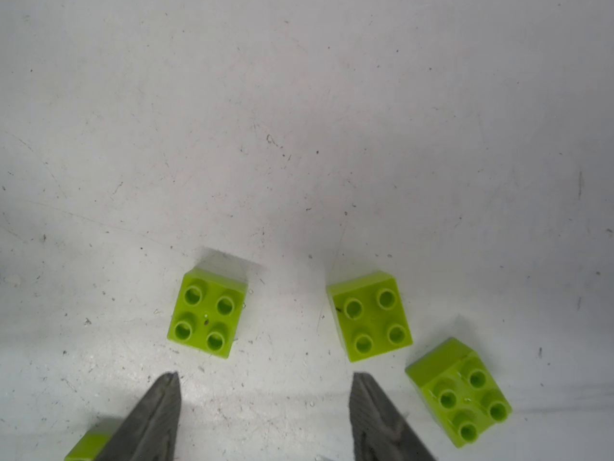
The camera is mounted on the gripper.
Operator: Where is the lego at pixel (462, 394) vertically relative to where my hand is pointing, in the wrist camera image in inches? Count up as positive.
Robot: -2.0
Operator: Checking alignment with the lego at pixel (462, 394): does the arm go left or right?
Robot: right
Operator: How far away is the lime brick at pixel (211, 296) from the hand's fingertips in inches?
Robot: 2.6
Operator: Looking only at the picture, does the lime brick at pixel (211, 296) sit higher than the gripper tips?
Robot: yes
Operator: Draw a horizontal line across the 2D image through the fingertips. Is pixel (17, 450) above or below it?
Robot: below
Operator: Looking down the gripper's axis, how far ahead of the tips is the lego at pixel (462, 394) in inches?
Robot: 1.4
